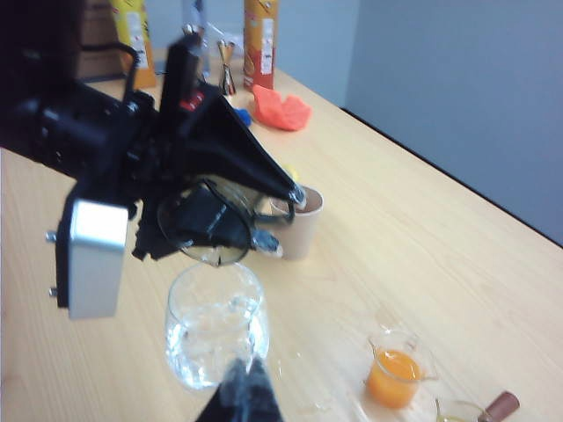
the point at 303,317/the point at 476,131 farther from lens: point at 476,131
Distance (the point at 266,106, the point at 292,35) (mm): 1594
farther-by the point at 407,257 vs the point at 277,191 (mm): 369
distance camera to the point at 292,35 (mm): 2325
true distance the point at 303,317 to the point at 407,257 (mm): 203
